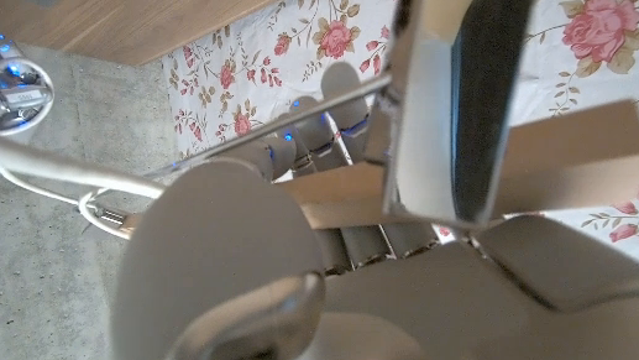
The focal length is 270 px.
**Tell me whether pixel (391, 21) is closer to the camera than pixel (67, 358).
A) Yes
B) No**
A

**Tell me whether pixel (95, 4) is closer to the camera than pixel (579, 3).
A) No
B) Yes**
A

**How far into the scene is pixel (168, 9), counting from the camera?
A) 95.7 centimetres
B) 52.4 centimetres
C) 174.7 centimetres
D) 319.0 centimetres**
B

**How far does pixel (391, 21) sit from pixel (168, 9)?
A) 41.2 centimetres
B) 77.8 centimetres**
A

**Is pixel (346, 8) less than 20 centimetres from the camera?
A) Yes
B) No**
B

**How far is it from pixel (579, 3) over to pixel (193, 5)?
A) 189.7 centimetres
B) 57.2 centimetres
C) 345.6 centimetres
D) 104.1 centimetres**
B

